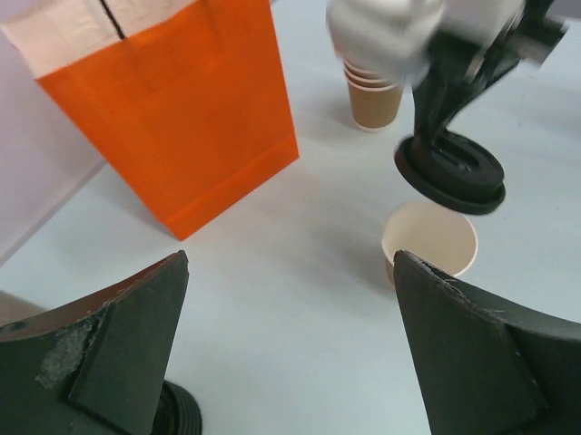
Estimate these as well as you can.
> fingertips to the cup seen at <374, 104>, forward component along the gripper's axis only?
roughly 33.9 centimetres
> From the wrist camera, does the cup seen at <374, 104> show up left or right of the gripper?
right
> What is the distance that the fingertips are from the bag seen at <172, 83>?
roughly 24.2 centimetres
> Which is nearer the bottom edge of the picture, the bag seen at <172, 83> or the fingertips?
the fingertips
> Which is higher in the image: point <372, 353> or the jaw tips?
the jaw tips
